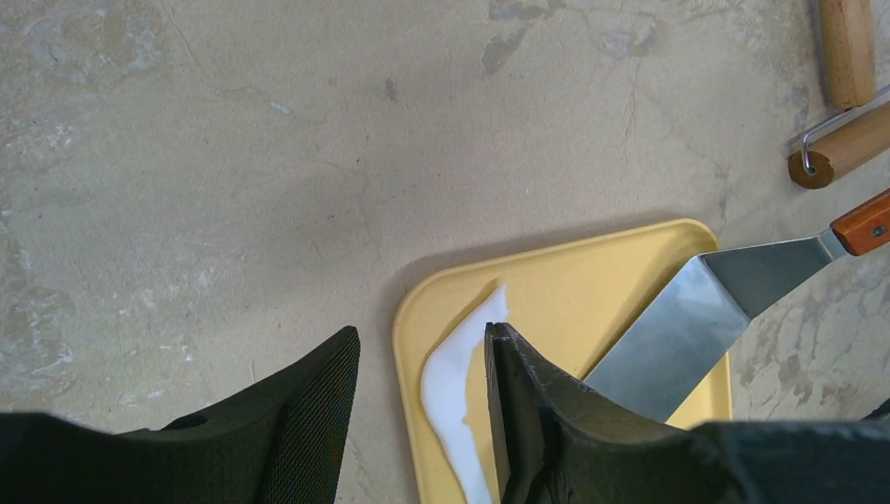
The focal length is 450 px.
Prompt: How far does the yellow tray located at column 583, row 284 sit from the gripper fingertips? (Unit: cm) Leave out the unit.
Response: 15.0

Prompt: Estimate how much forward motion is left before the fingertips draw level with the wooden roller located at column 845, row 149. (Unit: cm) Leave out the unit.
Response: 17.2

Prompt: Operator check: the wooden roller located at column 845, row 149 left or right of TCP?
Response: right

